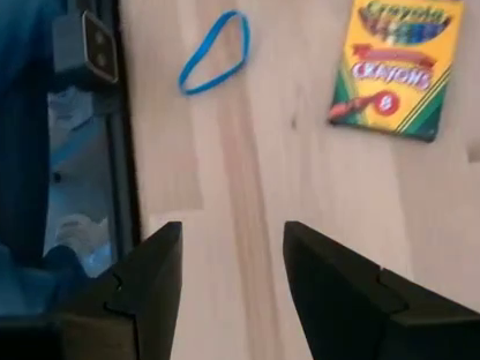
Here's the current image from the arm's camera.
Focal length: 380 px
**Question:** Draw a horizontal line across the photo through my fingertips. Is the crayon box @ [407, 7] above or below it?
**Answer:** Above.

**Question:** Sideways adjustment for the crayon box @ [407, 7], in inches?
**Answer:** Right by 5.2 inches.

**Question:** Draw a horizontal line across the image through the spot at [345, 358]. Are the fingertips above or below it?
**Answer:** Above.

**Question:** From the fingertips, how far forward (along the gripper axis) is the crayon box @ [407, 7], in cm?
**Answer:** 19.0 centimeters.

